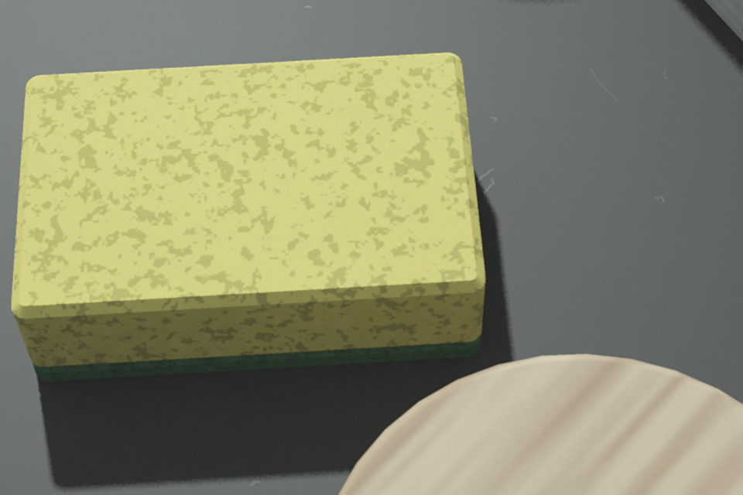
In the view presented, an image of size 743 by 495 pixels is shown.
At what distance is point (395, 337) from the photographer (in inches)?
15.17

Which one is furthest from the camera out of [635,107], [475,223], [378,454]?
[635,107]

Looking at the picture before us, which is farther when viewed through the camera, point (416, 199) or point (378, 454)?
point (416, 199)

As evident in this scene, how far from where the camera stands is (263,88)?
0.40 metres

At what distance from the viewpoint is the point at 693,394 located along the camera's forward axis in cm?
26.3

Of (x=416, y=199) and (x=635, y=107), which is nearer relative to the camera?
(x=416, y=199)

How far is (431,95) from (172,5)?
0.306 ft

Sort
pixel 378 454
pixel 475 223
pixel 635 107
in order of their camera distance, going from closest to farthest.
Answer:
pixel 378 454, pixel 475 223, pixel 635 107

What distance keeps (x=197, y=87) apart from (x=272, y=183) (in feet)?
0.11

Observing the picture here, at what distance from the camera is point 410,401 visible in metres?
0.39

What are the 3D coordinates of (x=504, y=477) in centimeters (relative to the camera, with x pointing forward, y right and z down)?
(25.6, 2.0, 3.5)

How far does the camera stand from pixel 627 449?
0.26 metres

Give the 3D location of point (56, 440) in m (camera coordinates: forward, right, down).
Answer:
(0.386, -0.072, 0.044)

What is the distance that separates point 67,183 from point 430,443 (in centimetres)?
15.5

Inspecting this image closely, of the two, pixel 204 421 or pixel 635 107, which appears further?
pixel 635 107

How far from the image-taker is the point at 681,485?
255 millimetres

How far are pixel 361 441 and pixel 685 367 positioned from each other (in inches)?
3.04

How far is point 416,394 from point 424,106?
67 millimetres

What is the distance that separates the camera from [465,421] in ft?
0.86

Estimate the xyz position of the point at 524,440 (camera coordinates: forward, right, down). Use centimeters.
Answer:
(25.9, 2.3, 2.9)

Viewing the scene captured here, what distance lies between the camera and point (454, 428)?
0.855ft

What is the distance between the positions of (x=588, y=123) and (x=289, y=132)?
84mm

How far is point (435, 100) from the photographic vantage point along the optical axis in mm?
397
